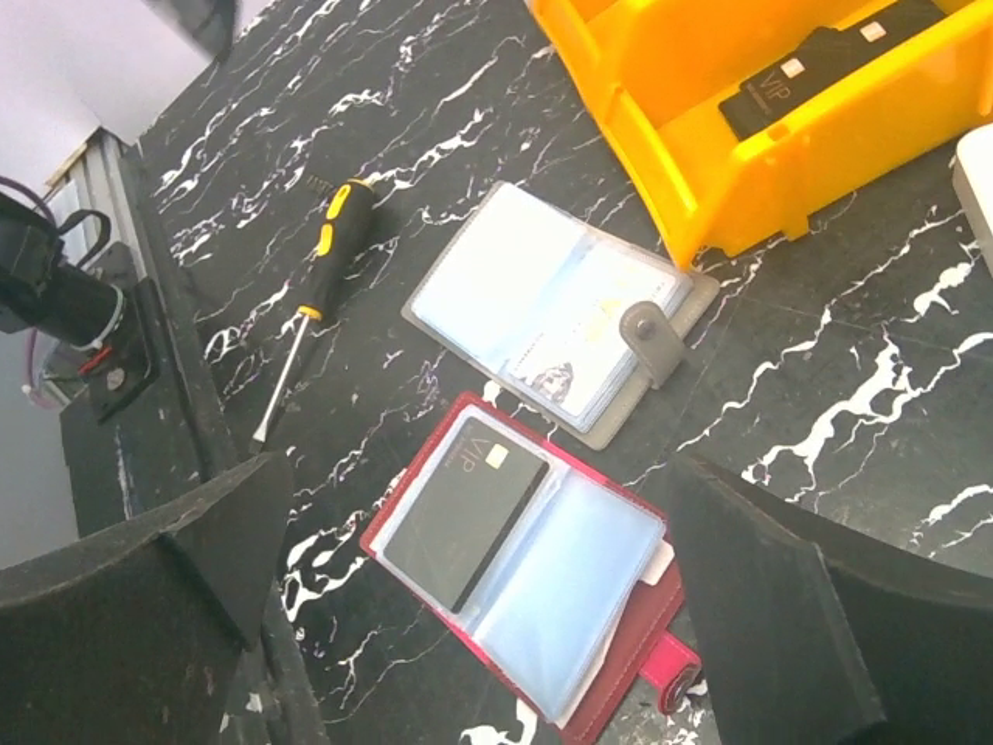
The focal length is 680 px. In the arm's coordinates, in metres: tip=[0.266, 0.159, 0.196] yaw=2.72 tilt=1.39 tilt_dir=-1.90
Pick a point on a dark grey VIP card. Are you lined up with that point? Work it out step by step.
Dark grey VIP card: at (481, 485)
Where the gripper would land if lowered straight down: (639, 585)
Error right in the image ≈ -0.075 m
Error up in the image ≈ 0.058 m
Image right, in the arm's axes = (cos(yaw), sin(yaw)) = (cos(2.72), sin(2.72)) = (-0.912, 0.409)
Image up, in the arm's axes = (-sin(yaw), cos(yaw)) = (-0.409, -0.912)
Move = error right * image right + error up * image up = -0.075 * (-0.912, 0.409) + 0.058 * (-0.409, -0.912) = (0.045, -0.084) m
Target = tip + move = (0.266, 0.159) + (0.045, -0.084) = (0.311, 0.075) m
Distance to move = sqrt(0.045^2 + (-0.084)^2) = 0.095 m
Lined up (within 0.02 m)? 0.095 >= 0.02, so no
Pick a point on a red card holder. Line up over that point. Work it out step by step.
Red card holder: at (646, 652)
Where the gripper would land if lowered straight down: (639, 585)
Error right in the image ≈ -0.006 m
Error up in the image ≈ -0.024 m
Image right, in the arm's axes = (cos(yaw), sin(yaw)) = (cos(2.72), sin(2.72)) = (-0.912, 0.409)
Image up, in the arm's axes = (-sin(yaw), cos(yaw)) = (-0.409, -0.912)
Move = error right * image right + error up * image up = -0.006 * (-0.912, 0.409) + (-0.024) * (-0.409, -0.912) = (0.015, 0.019) m
Target = tip + move = (0.266, 0.159) + (0.015, 0.019) = (0.281, 0.178) m
Distance to move = sqrt(0.015^2 + 0.019^2) = 0.024 m
Lined up already (within 0.02 m)? 0.024 >= 0.02, so no
